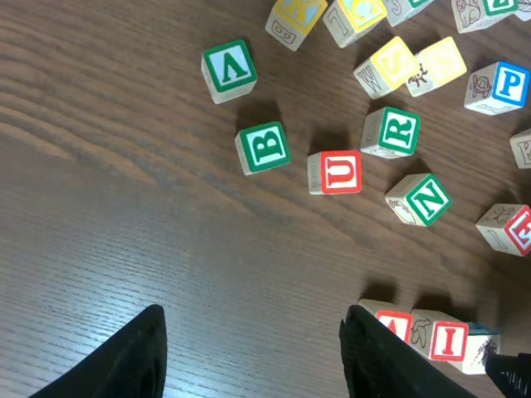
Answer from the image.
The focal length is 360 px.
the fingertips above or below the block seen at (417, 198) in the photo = Below.
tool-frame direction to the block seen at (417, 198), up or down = Down.
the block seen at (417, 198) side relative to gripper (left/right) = Right.
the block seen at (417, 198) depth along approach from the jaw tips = 0.167 m.
